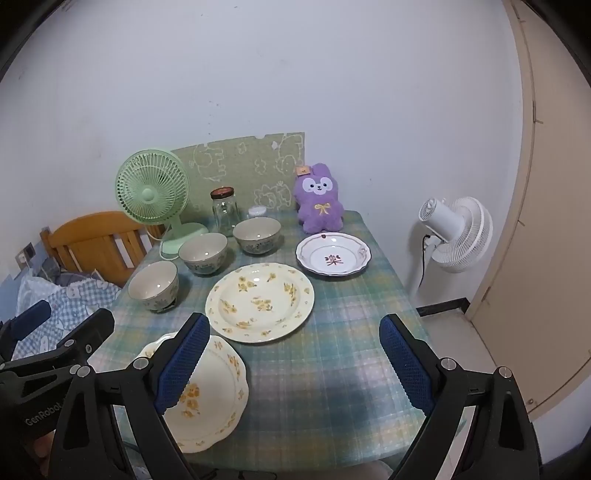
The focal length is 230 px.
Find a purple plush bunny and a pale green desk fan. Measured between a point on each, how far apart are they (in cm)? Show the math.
Purple plush bunny: at (321, 212), depth ≈ 63.3 cm
Pale green desk fan: at (152, 180), depth ≈ 45.9 cm
Offset in the image plane ≈ 42.6 cm
Depth offset = 63.3 − 45.9 = 17.4 cm
Straight-line distance = √(offset in the image plane² + depth offset²) = √(42.6² + 17.4²) = 46.0 cm
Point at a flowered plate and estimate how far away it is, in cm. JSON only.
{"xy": [259, 302], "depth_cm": 43.6}
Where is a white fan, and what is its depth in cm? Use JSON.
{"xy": [460, 225], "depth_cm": 60.9}
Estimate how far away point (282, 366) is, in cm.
32.5
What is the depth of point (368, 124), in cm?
62.2
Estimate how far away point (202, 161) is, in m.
0.665
